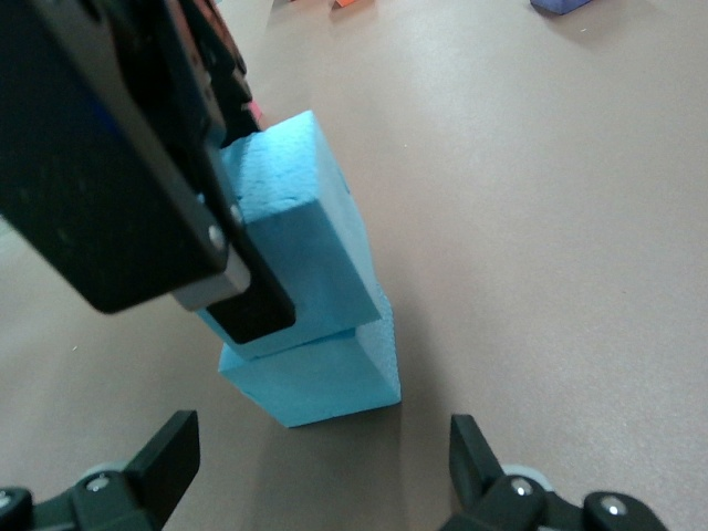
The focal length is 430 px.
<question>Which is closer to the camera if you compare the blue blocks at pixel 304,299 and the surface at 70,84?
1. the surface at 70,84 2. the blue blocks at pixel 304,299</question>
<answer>1. the surface at 70,84</answer>
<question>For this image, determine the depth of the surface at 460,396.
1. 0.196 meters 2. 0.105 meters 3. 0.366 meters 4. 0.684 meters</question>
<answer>1. 0.196 meters</answer>
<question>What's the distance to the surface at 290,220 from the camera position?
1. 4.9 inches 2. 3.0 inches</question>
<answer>1. 4.9 inches</answer>
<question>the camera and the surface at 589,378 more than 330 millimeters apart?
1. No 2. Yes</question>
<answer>1. No</answer>
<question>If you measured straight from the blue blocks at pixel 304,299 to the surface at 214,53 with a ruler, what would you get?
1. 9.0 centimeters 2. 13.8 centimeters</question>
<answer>1. 9.0 centimeters</answer>
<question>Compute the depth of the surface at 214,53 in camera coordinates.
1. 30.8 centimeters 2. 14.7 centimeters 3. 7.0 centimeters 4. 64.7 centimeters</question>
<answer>2. 14.7 centimeters</answer>
